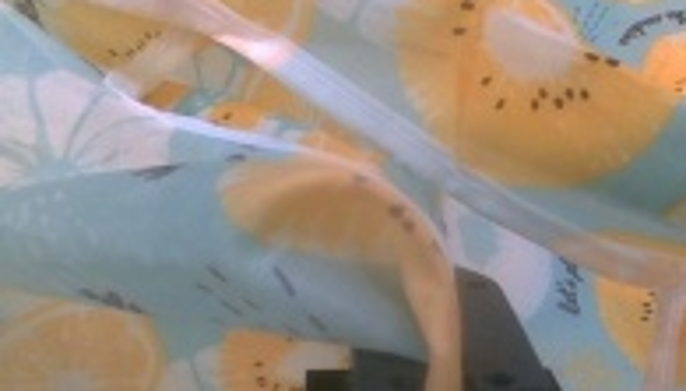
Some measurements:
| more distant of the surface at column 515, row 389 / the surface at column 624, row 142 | The surface at column 624, row 142. |
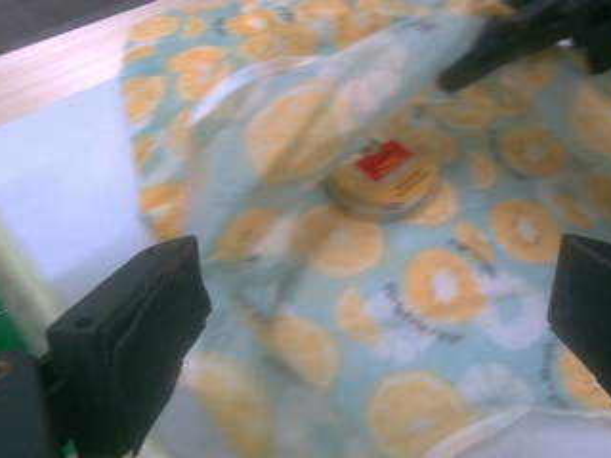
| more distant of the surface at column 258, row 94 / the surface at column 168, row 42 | The surface at column 168, row 42. |
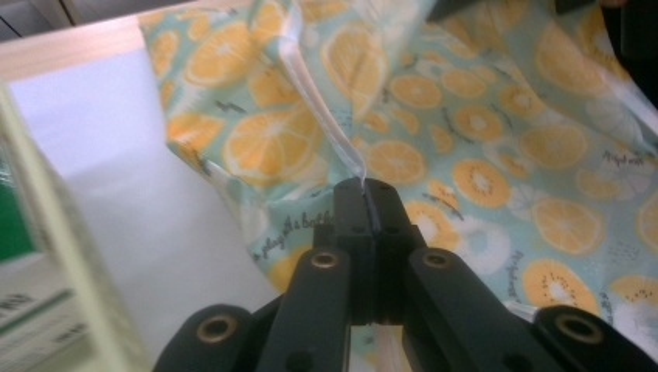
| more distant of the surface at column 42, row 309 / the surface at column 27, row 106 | The surface at column 27, row 106. |
